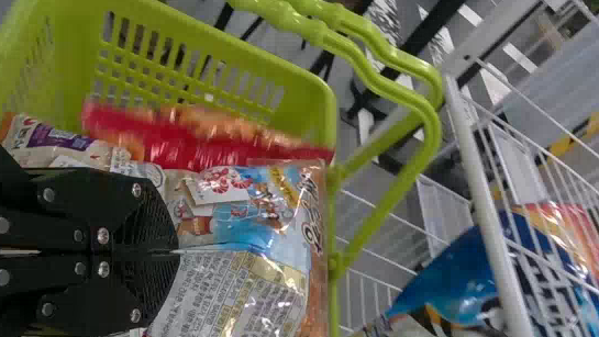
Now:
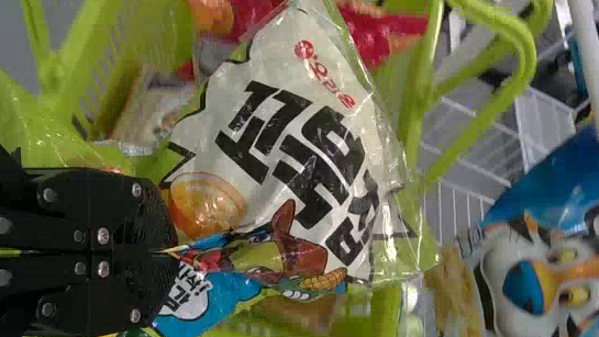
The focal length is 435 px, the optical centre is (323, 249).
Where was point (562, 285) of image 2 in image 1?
out of view
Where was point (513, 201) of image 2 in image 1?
[418, 290]
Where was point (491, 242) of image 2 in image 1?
[397, 333]
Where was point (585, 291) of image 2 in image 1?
out of view
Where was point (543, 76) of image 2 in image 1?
[441, 171]
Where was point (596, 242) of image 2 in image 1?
[493, 334]
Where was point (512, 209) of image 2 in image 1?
[417, 298]
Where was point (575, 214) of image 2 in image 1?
[472, 306]
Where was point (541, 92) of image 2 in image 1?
[440, 184]
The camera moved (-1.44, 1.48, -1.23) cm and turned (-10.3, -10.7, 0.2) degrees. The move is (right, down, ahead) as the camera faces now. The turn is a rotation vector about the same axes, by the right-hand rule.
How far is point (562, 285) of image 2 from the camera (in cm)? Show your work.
Same point in image 1: out of view, so can't triangulate
Depth ≈ 38.0 cm
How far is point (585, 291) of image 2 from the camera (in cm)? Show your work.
Same point in image 1: out of view, so can't triangulate
Depth ≈ 36.5 cm
